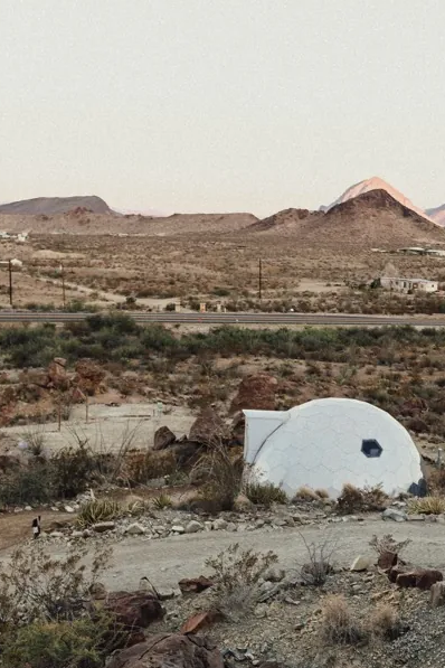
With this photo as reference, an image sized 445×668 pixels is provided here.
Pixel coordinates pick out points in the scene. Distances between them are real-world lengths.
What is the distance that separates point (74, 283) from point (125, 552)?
59379mm

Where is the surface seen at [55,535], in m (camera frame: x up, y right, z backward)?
(-2.89, -2.40, -15.92)

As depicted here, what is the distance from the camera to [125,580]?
13476 millimetres

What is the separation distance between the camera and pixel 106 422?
2673cm

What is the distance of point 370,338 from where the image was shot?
1729 inches

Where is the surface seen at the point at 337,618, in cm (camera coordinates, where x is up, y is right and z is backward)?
(-285, 114, -1089)

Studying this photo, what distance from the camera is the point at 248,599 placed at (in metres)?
12.0

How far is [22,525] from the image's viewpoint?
16736 mm

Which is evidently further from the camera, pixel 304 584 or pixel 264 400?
pixel 264 400

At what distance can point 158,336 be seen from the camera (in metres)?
41.1

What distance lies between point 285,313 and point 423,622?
4494cm

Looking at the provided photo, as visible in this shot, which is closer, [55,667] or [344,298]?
[55,667]

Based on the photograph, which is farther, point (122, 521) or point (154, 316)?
point (154, 316)

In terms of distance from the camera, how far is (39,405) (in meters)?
28.6

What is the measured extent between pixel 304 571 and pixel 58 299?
52157 millimetres

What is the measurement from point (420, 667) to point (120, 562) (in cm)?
537

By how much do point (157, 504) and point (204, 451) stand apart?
413 cm

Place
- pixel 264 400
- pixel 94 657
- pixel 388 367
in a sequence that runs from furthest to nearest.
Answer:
pixel 388 367
pixel 264 400
pixel 94 657

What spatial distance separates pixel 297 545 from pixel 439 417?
13714 mm

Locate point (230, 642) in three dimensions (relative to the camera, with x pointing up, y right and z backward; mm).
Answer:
(-3133, 76, -11070)

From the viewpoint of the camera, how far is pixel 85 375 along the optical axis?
3203 cm

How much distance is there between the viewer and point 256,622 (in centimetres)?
1161

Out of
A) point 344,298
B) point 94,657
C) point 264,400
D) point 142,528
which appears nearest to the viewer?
point 94,657
